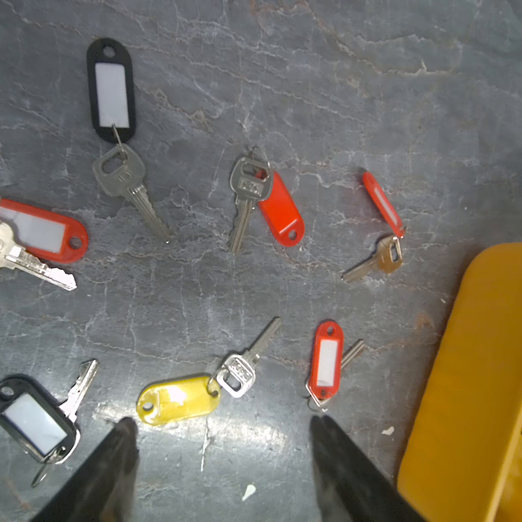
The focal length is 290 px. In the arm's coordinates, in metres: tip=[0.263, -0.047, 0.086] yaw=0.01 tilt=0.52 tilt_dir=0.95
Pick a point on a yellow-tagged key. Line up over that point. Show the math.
Yellow-tagged key: pixel (181, 399)
Going straight down, the gripper lands at: (180, 346)
Offset right in the image ~ 0.001 m
Offset up in the image ~ -0.029 m
Image right, in the arm's axes = (cos(yaw), sin(yaw)) = (cos(0.01), sin(0.01)) = (1.000, 0.010)
Image up, in the arm's axes = (-sin(yaw), cos(yaw)) = (-0.010, 1.000)
Move = offset right * image right + offset up * image up = 0.001 * (1.000, 0.010) + (-0.029) * (-0.010, 1.000) = (0.001, -0.029) m
Target = tip + move = (0.263, -0.047) + (0.001, -0.029) = (0.264, -0.076) m
Length of the move = sqrt(0.001**2 + (-0.029)**2) = 0.029 m
Already lined up (within 0.02 m)? 0.029 >= 0.02, so no
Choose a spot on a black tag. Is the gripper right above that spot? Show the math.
Black tag: pixel (106, 46)
Going straight down, the gripper lands at: (180, 346)
Offset right in the image ~ -0.036 m
Offset up in the image ~ 0.151 m
Image right, in the arm's axes = (cos(yaw), sin(yaw)) = (cos(0.01), sin(0.01)) = (1.000, 0.010)
Image up, in the arm's axes = (-sin(yaw), cos(yaw)) = (-0.010, 1.000)
Move = offset right * image right + offset up * image up = -0.036 * (1.000, 0.010) + 0.151 * (-0.010, 1.000) = (-0.038, 0.151) m
Target = tip + move = (0.263, -0.047) + (-0.038, 0.151) = (0.225, 0.104) m
Length of the move = sqrt((-0.038)**2 + 0.151**2) = 0.156 m
Lined up (within 0.02 m)? 0.156 >= 0.02, so no
